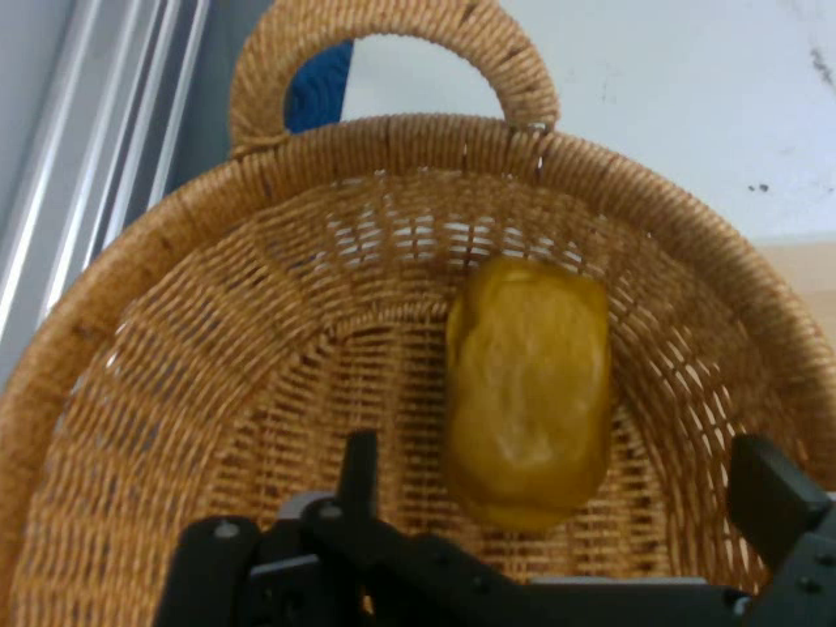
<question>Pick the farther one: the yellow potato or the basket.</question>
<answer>the basket</answer>
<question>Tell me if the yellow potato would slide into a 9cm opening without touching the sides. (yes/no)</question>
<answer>yes</answer>
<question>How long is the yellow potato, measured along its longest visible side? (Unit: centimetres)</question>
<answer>8.8cm</answer>
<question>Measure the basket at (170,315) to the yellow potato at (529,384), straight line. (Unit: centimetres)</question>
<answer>13.5cm</answer>
